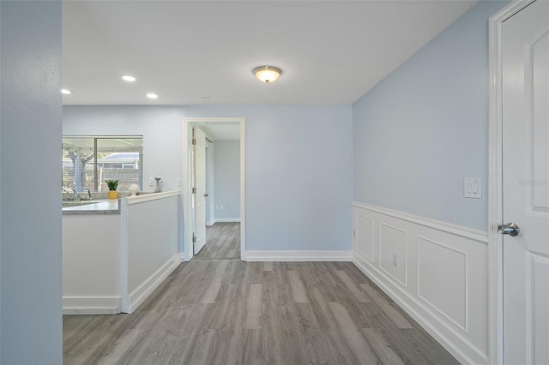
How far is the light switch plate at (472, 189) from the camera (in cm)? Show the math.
Endpoints: (472, 177), (472, 198)
Physical size ≈ 13.1 cm
Size in pixels = 198 - 177 = 21 px
Focal length ≈ 240 px
Distance = focal length · physical size / size in pixels = 240 · 13.1 / 21 = 149.7 cm
